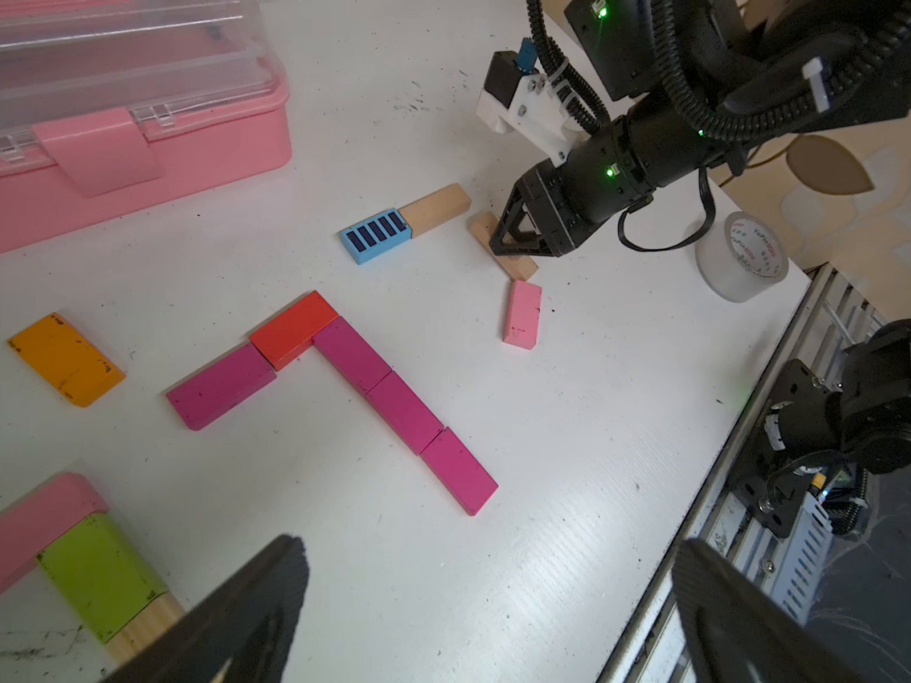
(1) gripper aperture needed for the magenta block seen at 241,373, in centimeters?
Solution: 3.2 centimeters
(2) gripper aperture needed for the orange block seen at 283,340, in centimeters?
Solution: 3.3 centimeters
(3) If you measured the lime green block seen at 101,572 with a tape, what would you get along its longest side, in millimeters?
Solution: 59 millimeters
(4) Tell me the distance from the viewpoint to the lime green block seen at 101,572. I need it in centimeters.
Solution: 21.3 centimeters
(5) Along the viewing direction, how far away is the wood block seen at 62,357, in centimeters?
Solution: 24.4 centimeters
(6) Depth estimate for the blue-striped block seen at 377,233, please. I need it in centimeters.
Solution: 34.7 centimeters
